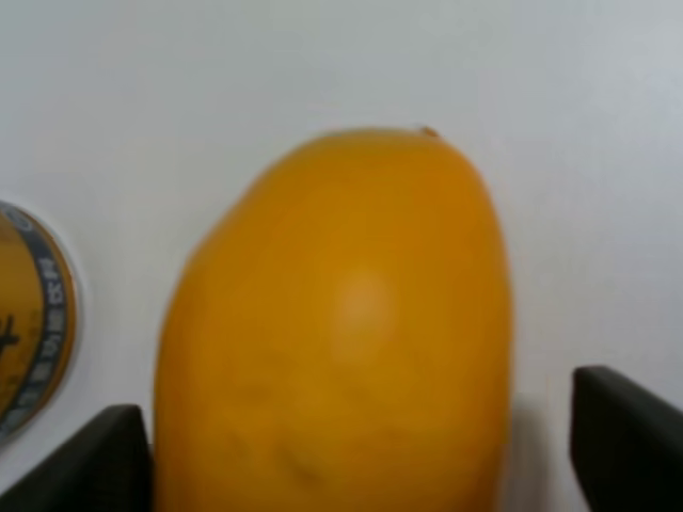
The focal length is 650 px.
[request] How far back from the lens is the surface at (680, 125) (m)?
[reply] 0.131 m
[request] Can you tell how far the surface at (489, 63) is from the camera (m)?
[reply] 0.140 m
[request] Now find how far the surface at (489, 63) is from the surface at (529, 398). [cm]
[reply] 7.1 cm
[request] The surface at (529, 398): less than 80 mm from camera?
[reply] no
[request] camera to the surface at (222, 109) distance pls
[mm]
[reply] 150 mm
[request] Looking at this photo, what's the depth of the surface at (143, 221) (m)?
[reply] 0.149 m
